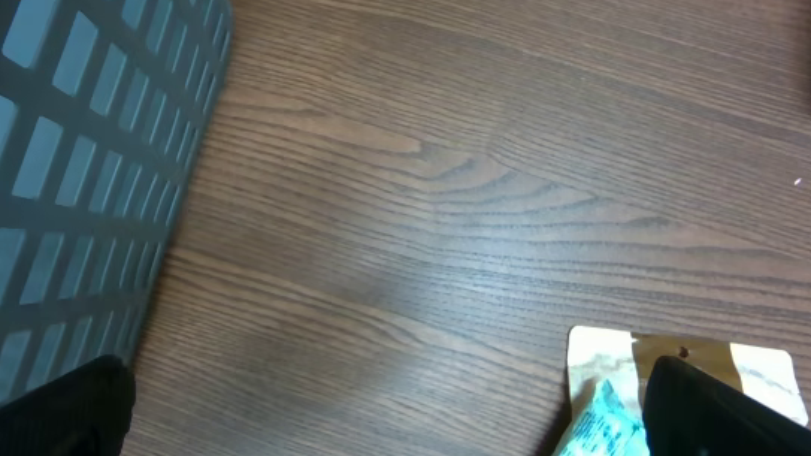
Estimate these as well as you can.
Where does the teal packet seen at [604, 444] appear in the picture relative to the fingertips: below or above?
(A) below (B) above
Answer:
A
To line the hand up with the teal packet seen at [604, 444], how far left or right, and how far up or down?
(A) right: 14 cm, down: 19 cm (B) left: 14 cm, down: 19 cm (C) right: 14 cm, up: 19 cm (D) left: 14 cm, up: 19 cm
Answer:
A
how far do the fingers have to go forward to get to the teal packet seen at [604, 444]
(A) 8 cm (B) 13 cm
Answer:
B
